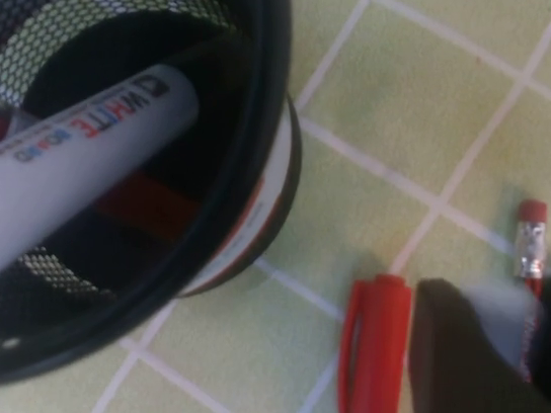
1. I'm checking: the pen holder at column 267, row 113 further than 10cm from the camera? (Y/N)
N
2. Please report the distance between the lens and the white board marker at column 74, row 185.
The camera is 10.2cm from the white board marker at column 74, row 185.
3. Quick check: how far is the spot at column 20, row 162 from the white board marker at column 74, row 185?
Best guess: 1.0cm.
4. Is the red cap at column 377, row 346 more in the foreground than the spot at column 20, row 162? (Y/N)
N
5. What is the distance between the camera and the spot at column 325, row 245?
That's 17.3cm.
